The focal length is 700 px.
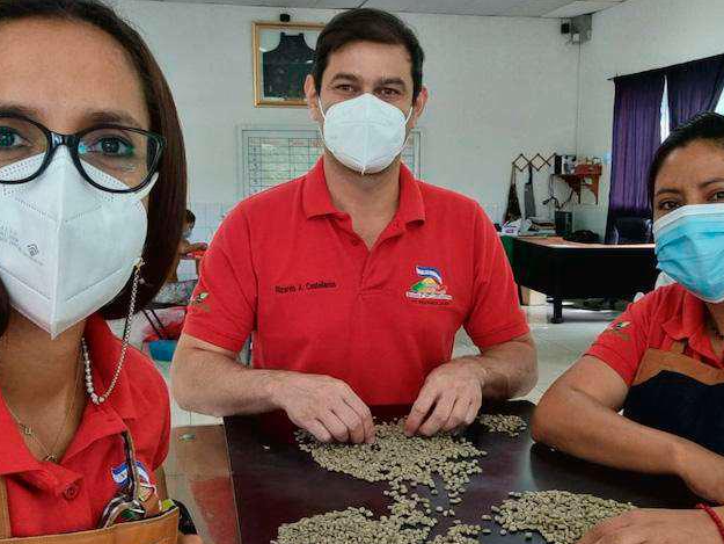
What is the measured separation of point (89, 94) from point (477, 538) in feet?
2.71

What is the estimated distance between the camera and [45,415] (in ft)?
3.21

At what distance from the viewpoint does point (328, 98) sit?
208cm

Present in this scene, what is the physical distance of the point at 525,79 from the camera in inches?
386

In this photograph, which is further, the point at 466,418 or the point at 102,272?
the point at 466,418

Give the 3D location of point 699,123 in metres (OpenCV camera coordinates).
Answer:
(0.76, -0.33, 1.63)

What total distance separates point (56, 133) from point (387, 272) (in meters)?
1.19

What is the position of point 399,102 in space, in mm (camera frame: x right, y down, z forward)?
(105, -487, 2057)

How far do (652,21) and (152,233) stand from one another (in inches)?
343

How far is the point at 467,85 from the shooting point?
9592mm

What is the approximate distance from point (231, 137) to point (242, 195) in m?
0.74

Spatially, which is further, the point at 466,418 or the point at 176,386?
the point at 176,386

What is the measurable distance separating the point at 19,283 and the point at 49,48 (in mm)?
305

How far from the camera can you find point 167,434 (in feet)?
3.86

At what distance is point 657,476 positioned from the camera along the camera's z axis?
131cm

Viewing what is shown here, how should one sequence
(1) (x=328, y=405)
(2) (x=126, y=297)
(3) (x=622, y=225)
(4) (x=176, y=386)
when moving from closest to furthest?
(2) (x=126, y=297), (1) (x=328, y=405), (4) (x=176, y=386), (3) (x=622, y=225)

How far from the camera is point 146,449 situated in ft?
3.58

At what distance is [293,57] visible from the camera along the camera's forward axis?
894 centimetres

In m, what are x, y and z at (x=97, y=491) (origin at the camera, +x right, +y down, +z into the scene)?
(-0.37, 0.30, 0.95)

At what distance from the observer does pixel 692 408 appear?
150 cm

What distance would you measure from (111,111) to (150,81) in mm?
114

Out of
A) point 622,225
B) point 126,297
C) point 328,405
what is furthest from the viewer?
point 622,225
